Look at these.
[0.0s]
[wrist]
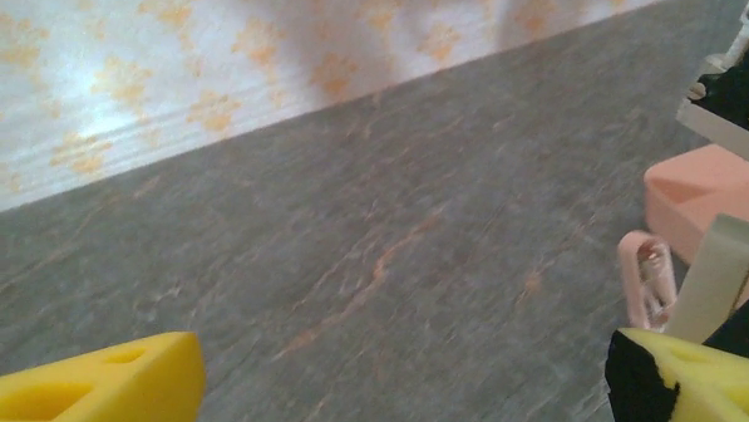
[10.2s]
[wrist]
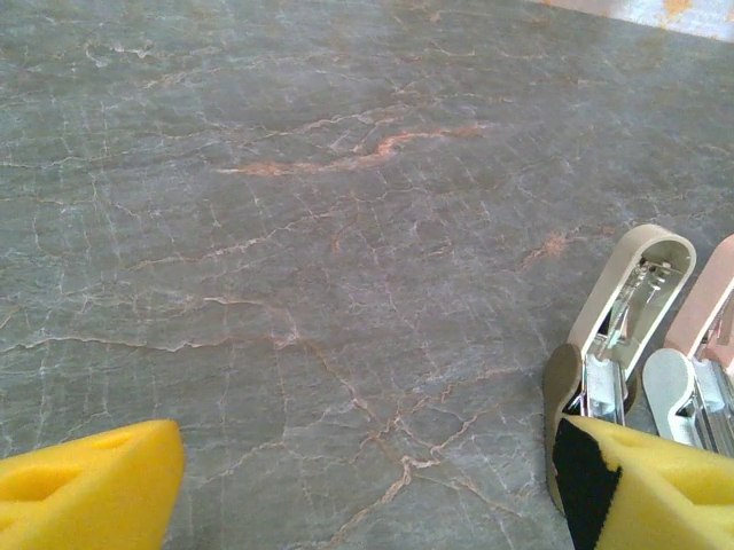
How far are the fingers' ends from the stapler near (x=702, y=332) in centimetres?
16.5
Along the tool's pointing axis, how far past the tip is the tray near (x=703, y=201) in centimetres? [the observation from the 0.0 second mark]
27.1
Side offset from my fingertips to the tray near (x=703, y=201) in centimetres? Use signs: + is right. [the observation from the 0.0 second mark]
23.6
